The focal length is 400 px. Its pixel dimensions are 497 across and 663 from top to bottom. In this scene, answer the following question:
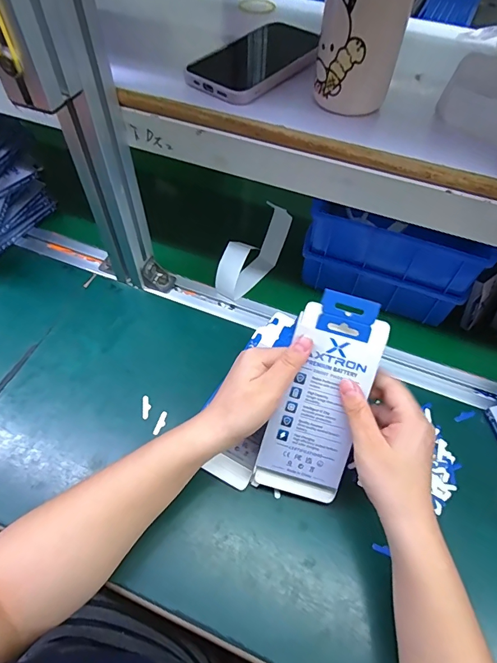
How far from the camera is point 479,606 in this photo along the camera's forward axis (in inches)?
13.87

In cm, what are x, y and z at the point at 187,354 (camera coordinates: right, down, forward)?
(-7.3, 2.7, 48.0)

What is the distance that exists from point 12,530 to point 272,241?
1.387 ft

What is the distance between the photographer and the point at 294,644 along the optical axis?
0.33m

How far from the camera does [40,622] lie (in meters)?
0.31

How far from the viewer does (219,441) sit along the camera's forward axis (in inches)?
13.36

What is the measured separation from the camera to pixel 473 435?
42.8 cm

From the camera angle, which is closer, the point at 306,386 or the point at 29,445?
the point at 306,386

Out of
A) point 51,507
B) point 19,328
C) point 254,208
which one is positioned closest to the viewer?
point 51,507

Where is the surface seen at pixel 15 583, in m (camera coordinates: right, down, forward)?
(-0.169, 0.183, 0.291)

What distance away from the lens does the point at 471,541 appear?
374 millimetres

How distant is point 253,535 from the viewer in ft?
1.23

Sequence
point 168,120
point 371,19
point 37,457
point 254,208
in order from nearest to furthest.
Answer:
point 371,19 → point 168,120 → point 37,457 → point 254,208

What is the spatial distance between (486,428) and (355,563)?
20.3 cm

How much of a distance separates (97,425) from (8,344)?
16.0 cm

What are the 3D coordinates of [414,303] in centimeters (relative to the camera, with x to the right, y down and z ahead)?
(20.1, -3.4, 48.5)

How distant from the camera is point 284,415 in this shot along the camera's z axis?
0.36 metres

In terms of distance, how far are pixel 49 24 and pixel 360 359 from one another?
34.3 centimetres

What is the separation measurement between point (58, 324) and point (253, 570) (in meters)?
0.36

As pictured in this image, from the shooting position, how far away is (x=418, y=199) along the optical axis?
1.155 feet

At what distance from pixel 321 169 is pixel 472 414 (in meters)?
0.31

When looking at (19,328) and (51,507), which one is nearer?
(51,507)

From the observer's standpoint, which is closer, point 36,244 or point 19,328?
point 19,328
